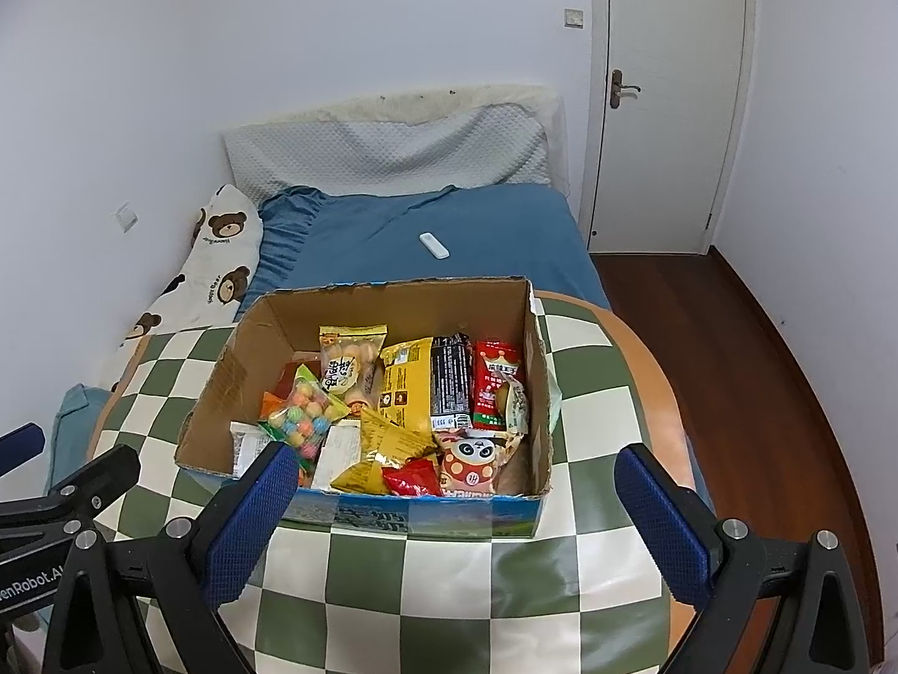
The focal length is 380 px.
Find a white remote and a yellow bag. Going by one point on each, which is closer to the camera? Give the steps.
White remote: pixel (434, 245), depth ≈ 131.5 cm
Yellow bag: pixel (405, 388), depth ≈ 40.3 cm
Compare the depths: 40.3 < 131.5
Answer: yellow bag
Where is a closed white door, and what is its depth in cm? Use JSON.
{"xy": [663, 98], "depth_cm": 140.5}
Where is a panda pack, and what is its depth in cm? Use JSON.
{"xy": [470, 463], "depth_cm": 32.0}
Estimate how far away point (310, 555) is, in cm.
32.1
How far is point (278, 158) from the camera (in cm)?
150.5
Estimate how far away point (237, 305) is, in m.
1.148
